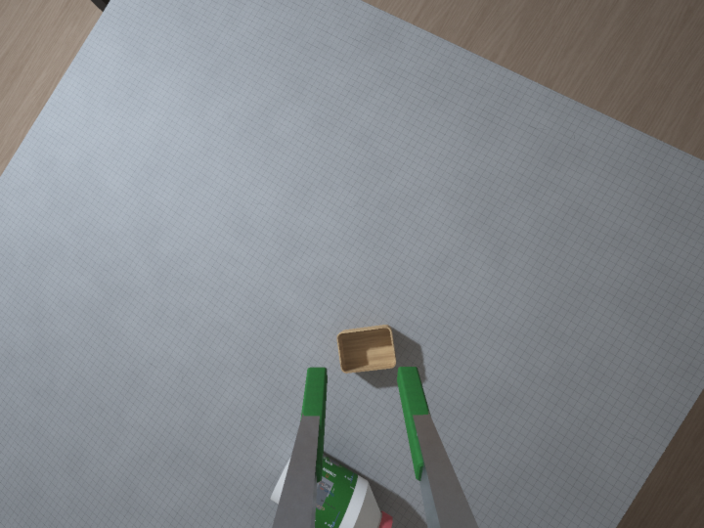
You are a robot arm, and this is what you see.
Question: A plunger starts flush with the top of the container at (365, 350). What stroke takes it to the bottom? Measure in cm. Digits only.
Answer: 3

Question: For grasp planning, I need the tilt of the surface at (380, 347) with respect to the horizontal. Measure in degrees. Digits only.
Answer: 0

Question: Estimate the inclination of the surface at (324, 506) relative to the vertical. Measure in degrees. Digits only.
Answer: 77

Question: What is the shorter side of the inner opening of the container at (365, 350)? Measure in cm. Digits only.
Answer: 5

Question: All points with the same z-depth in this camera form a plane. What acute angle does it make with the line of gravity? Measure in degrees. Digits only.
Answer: 81

